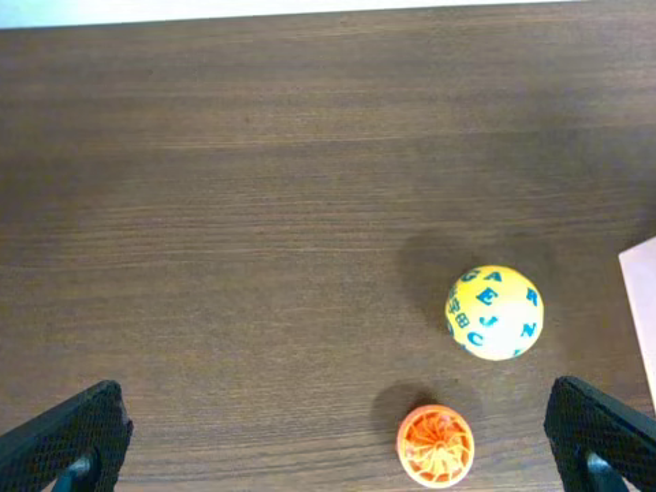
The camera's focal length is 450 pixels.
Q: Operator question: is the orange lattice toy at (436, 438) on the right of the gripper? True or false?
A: true
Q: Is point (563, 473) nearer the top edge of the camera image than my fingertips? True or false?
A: false
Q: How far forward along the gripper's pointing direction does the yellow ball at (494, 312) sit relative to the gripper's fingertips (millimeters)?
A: 171
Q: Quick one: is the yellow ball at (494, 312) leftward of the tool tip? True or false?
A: false
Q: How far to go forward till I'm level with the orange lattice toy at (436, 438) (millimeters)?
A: 141
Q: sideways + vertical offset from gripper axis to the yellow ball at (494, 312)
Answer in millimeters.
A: right 99, down 94
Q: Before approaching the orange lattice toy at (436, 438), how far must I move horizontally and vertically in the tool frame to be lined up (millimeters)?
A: right 63, down 175
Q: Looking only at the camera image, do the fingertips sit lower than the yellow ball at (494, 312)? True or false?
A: true
